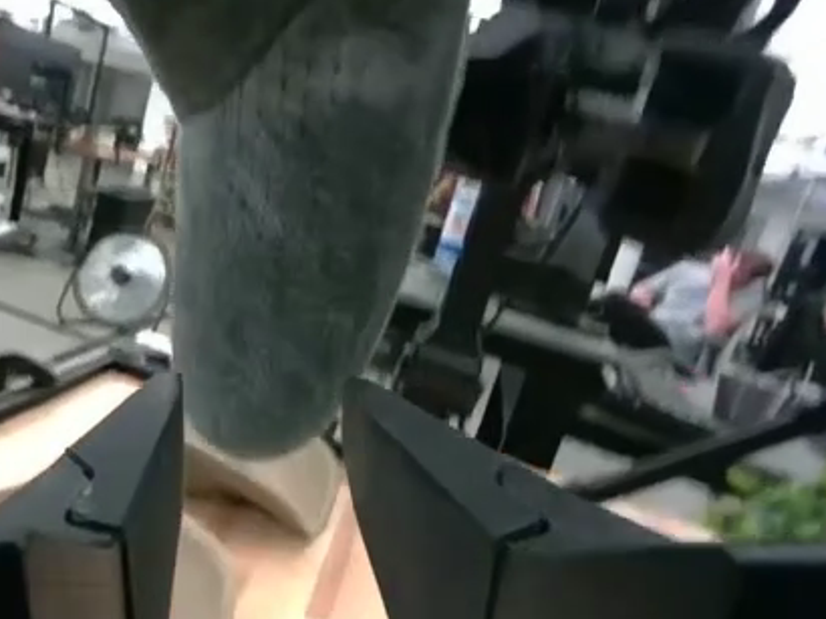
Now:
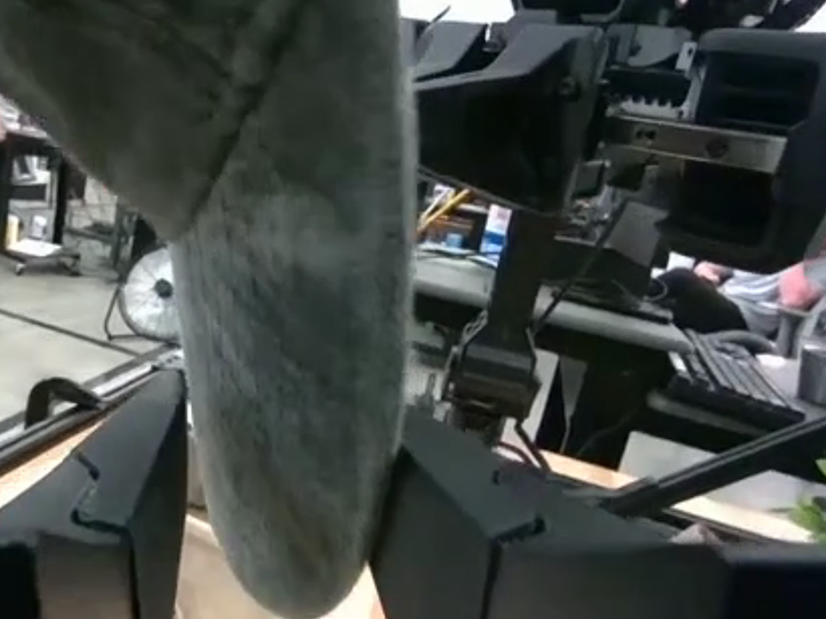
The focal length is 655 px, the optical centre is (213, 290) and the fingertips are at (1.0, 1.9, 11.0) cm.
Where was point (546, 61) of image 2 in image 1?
[520, 45]
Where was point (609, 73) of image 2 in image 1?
[571, 65]
